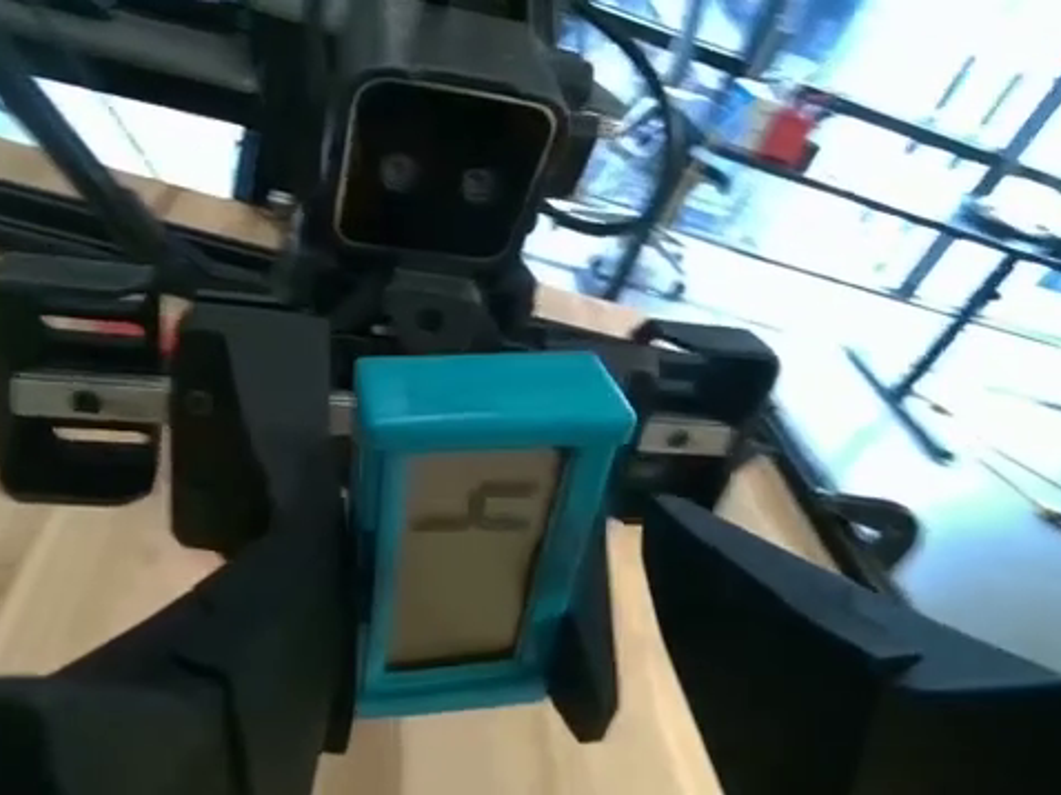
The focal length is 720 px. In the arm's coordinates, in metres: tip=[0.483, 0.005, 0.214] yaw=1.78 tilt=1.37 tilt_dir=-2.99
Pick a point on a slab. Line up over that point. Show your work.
Slab: at (482, 534)
Going straight down, the gripper lands: below the picture
Gap right in the picture ≈ -0.007 m
Gap up in the picture ≈ -0.008 m, after correcting for the viewing angle (in raw pixels, the point is above the landing spot)
Picture right, in the arm's axes = (cos(yaw), sin(yaw)) = (cos(1.78), sin(1.78)) = (-0.208, 0.978)
Picture up, in the arm's axes = (-sin(yaw), cos(yaw)) = (-0.978, -0.208)
Move = gap right · picture right + gap up · picture up = -0.007 · (-0.208, 0.978) + (-0.008) · (-0.978, -0.208) = (0.009, -0.005) m
Goal = tip + move = (0.483, 0.005) + (0.009, -0.005) = (0.492, 0.000) m
Length of the move = √(0.009² + (-0.005)²) = 0.010 m
Lined up to begin with (within 0.02 m)? 0.010 < 0.02, so yes
